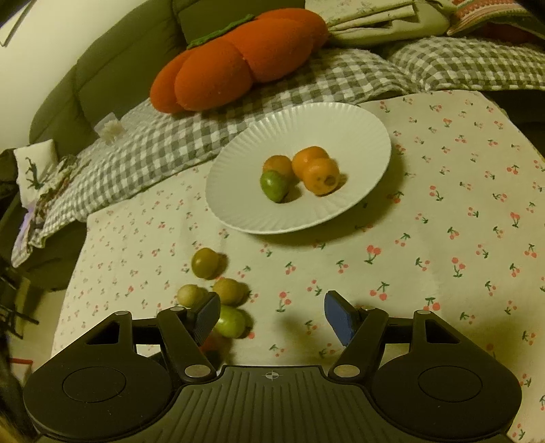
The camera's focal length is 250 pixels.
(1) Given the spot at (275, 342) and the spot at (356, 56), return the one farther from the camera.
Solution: the spot at (356, 56)
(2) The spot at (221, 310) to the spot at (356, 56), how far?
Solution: about 460 mm
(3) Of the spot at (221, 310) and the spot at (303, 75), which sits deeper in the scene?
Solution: the spot at (303, 75)
